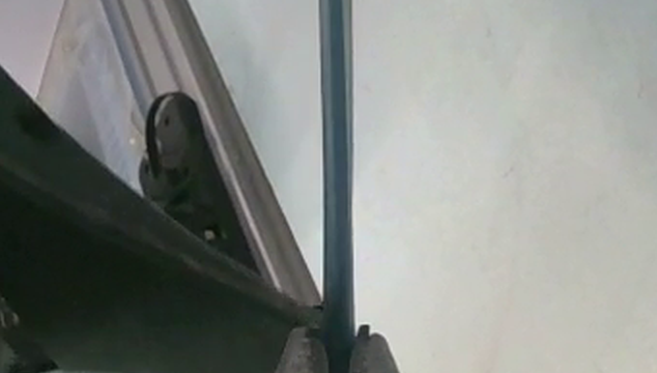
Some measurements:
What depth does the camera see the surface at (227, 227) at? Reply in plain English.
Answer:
Measured from the camera, the surface at (227, 227) is 42.7 cm away.
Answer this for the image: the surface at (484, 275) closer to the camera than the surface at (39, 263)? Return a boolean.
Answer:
False
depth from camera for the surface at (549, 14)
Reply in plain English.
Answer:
Relative to the camera, the surface at (549, 14) sits at a depth of 26.9 cm.
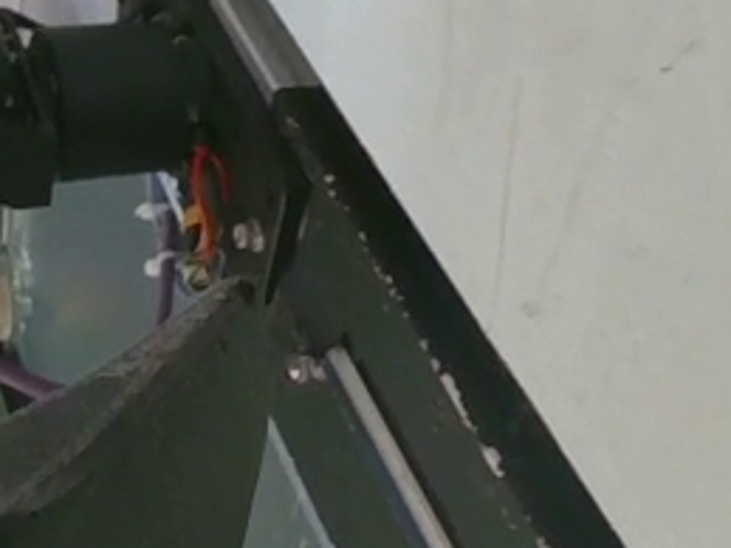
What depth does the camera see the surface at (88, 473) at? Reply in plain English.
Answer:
Measured from the camera, the surface at (88, 473) is 9.3 cm away.
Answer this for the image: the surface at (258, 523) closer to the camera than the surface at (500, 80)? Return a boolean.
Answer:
False
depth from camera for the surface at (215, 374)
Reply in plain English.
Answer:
Relative to the camera, the surface at (215, 374) sits at a depth of 12.4 cm.
